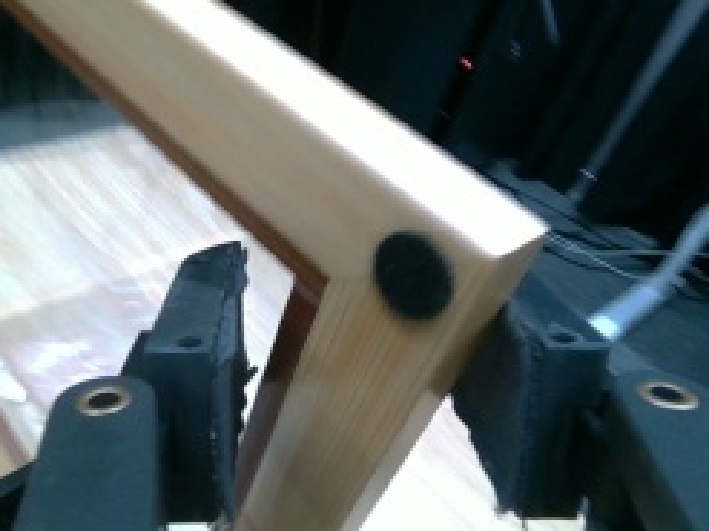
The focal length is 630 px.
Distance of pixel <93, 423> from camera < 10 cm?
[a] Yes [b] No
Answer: a
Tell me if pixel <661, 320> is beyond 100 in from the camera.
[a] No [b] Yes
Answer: a
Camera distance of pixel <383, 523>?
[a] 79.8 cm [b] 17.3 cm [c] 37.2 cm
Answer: c
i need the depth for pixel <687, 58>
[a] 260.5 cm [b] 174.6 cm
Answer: b
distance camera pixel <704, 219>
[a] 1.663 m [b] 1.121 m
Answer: a
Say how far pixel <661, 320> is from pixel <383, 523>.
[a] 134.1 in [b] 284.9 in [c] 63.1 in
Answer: c
